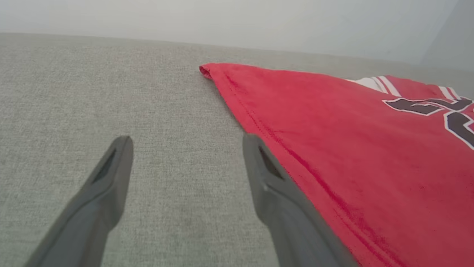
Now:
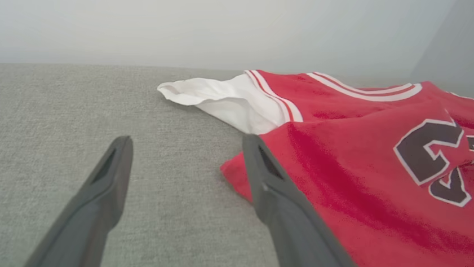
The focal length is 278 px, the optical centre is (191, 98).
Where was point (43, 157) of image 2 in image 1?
[72, 95]
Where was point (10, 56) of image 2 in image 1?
[40, 31]
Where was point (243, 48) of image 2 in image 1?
[251, 32]
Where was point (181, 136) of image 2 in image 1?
[187, 87]
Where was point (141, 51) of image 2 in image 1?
[156, 32]
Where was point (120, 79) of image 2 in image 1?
[137, 46]
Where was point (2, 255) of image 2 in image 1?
[41, 155]
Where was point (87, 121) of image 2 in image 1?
[109, 73]
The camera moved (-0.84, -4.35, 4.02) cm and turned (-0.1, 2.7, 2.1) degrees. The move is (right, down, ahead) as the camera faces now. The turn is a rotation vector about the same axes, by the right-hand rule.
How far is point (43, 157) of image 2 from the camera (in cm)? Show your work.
In image 1: (72, 95)
Lens distortion: small
With the camera's turn undone = (72, 95) rotated by (0.1, -2.7, -2.1) degrees = (56, 99)
Parallax in y = 99 − 157 = -58 px
Pixels from centre = 99 − 98 = 1 px
Depth = (focal length × move down − pixels from centre × move ahead) ÷ parallax = (278 × (-4.35) − 1 × 4.02) ÷ (-58) = (-1209.3 − 4.02) ÷ (-58) = -1213.32 ÷ (-58) = 20.9 cm
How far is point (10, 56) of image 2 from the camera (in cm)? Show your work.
In image 1: (40, 31)
Lens distortion: small
With the camera's turn undone = (40, 31) rotated by (0.1, -2.7, -2.1) degrees = (20, 35)
Parallax in y = 35 − 56 = -21 px
Pixels from centre = 35 − 98 = -63 px
Depth = (focal length × move down − pixels from centre × move ahead) ÷ parallax = (278 × (-4.35) − (-63) × 4.02) ÷ (-21) = (-1209.3 − (-253.26)) ÷ (-21) = -956.04 ÷ (-21) = 45.5 cm
